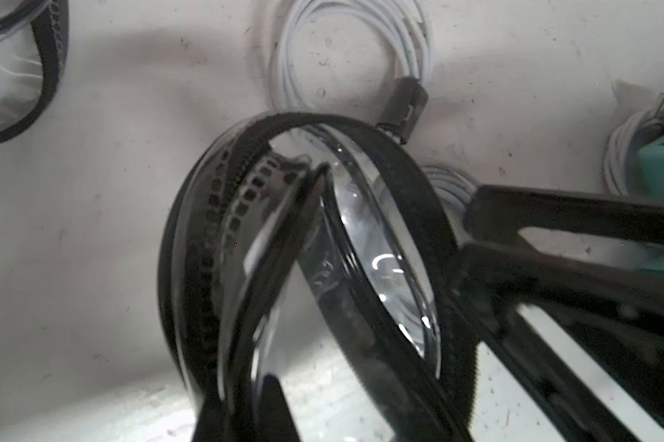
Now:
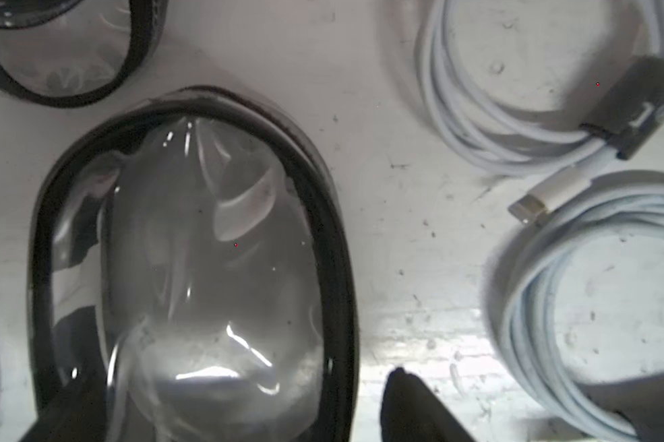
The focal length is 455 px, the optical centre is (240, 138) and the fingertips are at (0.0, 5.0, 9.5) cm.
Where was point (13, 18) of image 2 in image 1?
out of view
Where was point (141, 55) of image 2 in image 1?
[50, 96]
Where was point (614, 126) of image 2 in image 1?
[396, 121]
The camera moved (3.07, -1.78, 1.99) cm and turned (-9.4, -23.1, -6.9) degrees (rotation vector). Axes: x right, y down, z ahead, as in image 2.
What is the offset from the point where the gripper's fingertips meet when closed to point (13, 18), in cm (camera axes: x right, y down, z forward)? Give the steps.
In image 1: out of view, so can't triangulate
Depth by eye ≈ 11.4 cm
Right of the camera ≈ -5.7 cm
Down from the camera ≈ -2.8 cm
Offset = (right, down, depth) - fingertips = (-5.7, -2.8, 11.4) - (0.0, 5.0, 9.5) = (-5.7, -7.8, 1.9) cm
If I closed now, would that point be between the fingertips? no
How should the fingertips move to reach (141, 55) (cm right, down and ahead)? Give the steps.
In image 1: (50, 96)
Lens distortion: small
Without the rotation = (50, 96) rotated by (9.4, 23.1, 6.9) degrees = (251, 13)
Shift in x = 251 - 141 = 110 px
Pixels from centre = 251 - 240 = 11 px
Depth = (focal length · move right - pixels from centre · move ahead) / shift = (455 · 3.07 - 11 · 1.99) / 110 = (1396.85 - 21.89) / 110 = 1374.96 / 110 = 12.5 cm
Right of the camera ≈ -2.7 cm
Down from the camera ≈ -2.1 cm
Offset = (right, down, depth) - fingertips = (-2.7, -2.1, 12.5) - (0.0, 5.0, 9.5) = (-2.7, -7.1, 3.0) cm
If I closed now, would that point be between the fingertips? no
